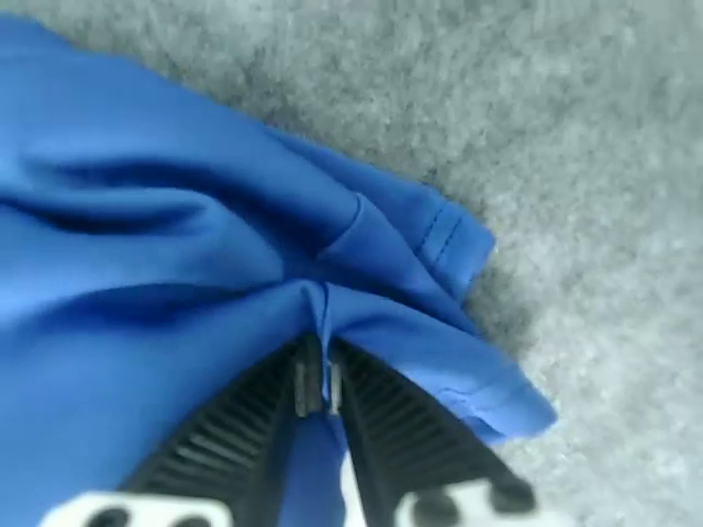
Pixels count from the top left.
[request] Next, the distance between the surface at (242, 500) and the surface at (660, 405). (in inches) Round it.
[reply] 6 inches
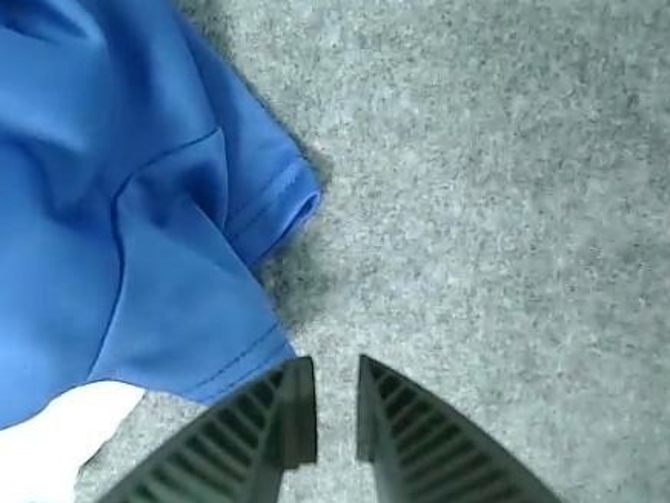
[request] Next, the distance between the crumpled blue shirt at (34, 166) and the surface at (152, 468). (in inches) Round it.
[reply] 4 inches
